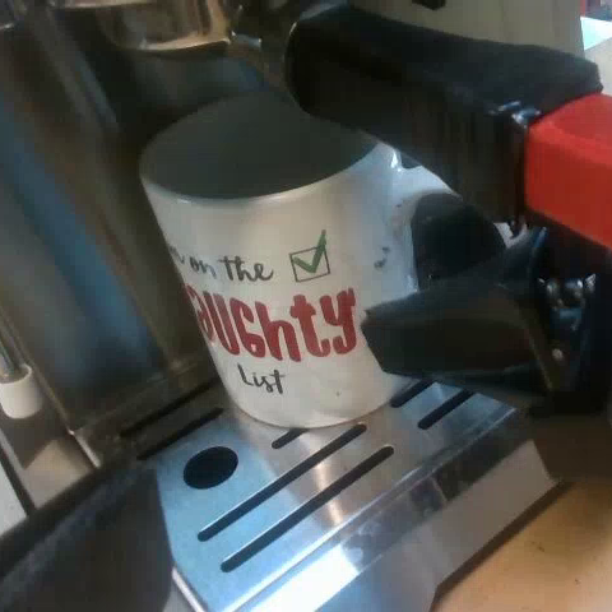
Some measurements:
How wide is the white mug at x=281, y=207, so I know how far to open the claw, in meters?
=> 0.076 m or so.
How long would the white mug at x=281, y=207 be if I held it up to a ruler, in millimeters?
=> I make the white mug at x=281, y=207 about 113 mm.
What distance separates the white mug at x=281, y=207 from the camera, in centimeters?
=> It's about 21.5 cm away.
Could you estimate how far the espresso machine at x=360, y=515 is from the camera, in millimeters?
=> 243 mm or so.
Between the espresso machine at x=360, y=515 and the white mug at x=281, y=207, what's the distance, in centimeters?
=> That's roughly 9.9 cm.
